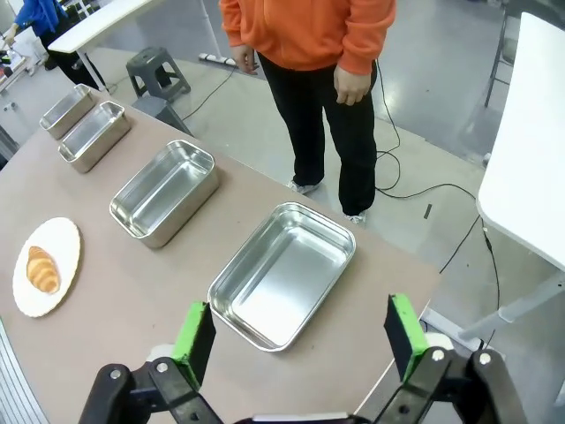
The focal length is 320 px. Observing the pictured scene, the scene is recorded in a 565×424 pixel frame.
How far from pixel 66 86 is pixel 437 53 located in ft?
12.179

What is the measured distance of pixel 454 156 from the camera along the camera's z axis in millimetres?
1505

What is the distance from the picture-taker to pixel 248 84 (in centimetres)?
212.3

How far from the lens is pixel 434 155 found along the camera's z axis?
1534 millimetres

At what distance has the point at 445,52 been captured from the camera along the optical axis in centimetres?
196.9

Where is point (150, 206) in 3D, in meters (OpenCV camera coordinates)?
(-0.243, -0.022, 0.551)

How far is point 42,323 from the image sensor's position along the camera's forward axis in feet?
1.503

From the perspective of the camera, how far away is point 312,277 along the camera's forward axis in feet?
1.417

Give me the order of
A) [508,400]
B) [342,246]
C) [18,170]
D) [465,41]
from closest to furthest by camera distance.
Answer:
[508,400], [342,246], [18,170], [465,41]

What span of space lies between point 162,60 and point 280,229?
1963 mm

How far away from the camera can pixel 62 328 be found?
448 millimetres

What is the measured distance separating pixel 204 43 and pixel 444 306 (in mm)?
2772

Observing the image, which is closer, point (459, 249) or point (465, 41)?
point (459, 249)

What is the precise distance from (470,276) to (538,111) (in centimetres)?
86.0

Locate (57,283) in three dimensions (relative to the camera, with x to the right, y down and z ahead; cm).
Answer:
(-42.0, 12.2, 48.2)

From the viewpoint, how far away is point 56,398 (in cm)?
37.9

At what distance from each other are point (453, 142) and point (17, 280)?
1917 millimetres

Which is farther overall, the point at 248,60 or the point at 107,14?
the point at 107,14

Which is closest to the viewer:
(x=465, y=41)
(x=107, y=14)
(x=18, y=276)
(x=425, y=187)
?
(x=18, y=276)

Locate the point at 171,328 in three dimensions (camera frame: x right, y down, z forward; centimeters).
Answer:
(-16.1, 15.8, 42.3)

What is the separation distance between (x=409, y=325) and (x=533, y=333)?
4.567 ft

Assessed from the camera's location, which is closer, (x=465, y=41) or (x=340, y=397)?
(x=340, y=397)

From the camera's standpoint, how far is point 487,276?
1162 mm
